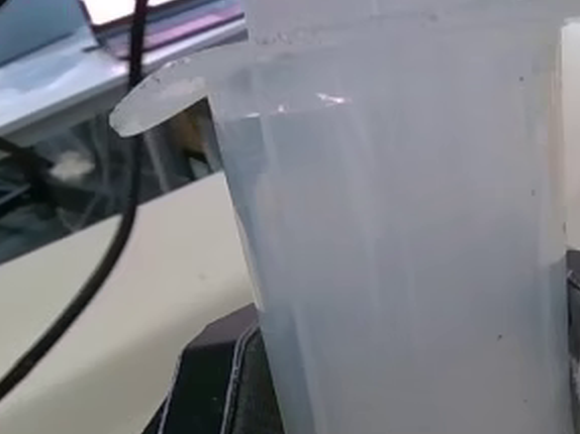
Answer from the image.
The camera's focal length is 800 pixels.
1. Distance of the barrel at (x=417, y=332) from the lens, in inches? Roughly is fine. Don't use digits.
three inches
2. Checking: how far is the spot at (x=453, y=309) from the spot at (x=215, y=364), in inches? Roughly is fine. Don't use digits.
one inch
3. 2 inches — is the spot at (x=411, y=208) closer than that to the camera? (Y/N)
N
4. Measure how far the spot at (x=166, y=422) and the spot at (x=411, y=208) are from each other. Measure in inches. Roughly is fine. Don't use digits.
one inch
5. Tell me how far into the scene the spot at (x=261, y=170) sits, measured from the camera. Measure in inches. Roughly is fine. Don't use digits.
three inches
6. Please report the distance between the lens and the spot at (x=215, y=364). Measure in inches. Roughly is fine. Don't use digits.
three inches
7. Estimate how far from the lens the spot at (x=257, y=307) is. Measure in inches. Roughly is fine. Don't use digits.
three inches
